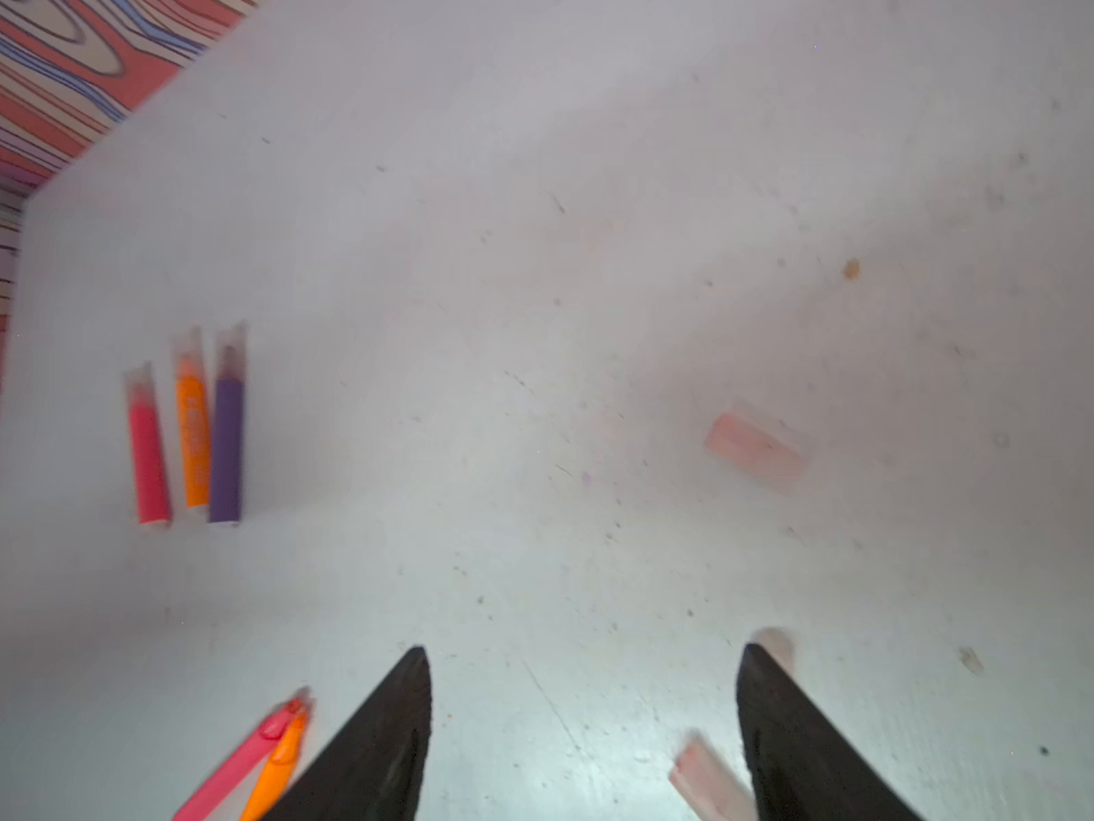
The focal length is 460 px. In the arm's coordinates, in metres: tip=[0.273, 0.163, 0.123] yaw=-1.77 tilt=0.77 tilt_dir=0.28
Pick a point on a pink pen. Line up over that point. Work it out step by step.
Pink pen: at (258, 745)
Spot straight below the gripper: (680, 586)
Error right in the picture ≈ -0.241 m
Error up in the picture ≈ -0.091 m
Picture right, in the arm's axes = (cos(yaw), sin(yaw)) = (cos(-1.77), sin(-1.77)) = (-0.198, -0.980)
Picture up, in the arm's axes = (-sin(yaw), cos(yaw)) = (0.980, -0.198)
Move = error right × picture right + error up × picture up = -0.241 × (-0.198, -0.980) + (-0.091) × (0.980, -0.198) = (-0.041, 0.254) m
New position = tip + move = (0.273, 0.163) + (-0.041, 0.254) = (0.232, 0.417) m
Distance to move = √((-0.041)² + 0.254²) = 0.257 m
Lined up before the move (within 0.02 m)? 0.257 ≥ 0.02, so no
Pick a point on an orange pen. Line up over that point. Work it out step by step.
Orange pen: at (189, 369)
Spot straight below the gripper: (680, 586)
Error right in the picture ≈ -0.363 m
Error up in the picture ≈ 0.132 m
Picture right, in the arm's axes = (cos(yaw), sin(yaw)) = (cos(-1.77), sin(-1.77)) = (-0.198, -0.980)
Picture up, in the arm's axes = (-sin(yaw), cos(yaw)) = (0.980, -0.198)
Move = error right × picture right + error up × picture up = -0.363 × (-0.198, -0.980) + 0.132 × (0.980, -0.198) = (0.201, 0.330) m
New position = tip + move = (0.273, 0.163) + (0.201, 0.330) = (0.474, 0.493) m
Distance to move = √(0.201² + 0.330²) = 0.386 m
Lined up before the move (within 0.02 m)? 0.386 ≥ 0.02, so no
